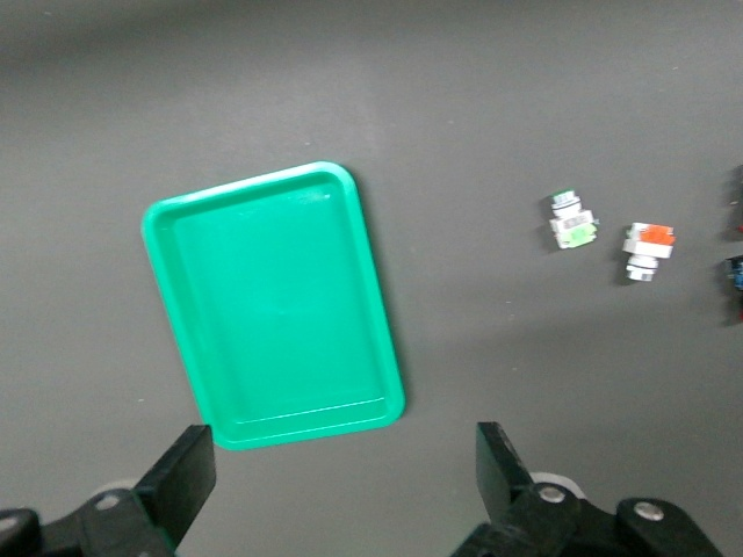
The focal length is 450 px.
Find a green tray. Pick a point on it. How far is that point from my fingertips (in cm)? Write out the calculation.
Where the fingertips would meet: pixel (346, 453), depth ≈ 16.4 cm
Green tray: pixel (261, 260), depth ≈ 56.0 cm
Ahead = object depth - fingertip depth = 56.0 - 16.4 = 39.6 cm
Right of the fingertips ≈ -13.1 cm
Down from the fingertips ≈ -9.1 cm
Distance = √(ahead² + right² + down²) = √(39.6² + (-13.1)² + (-9.1)²) = 42.7 cm
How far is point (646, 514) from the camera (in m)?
0.10
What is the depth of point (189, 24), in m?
0.51
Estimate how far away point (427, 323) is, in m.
0.56
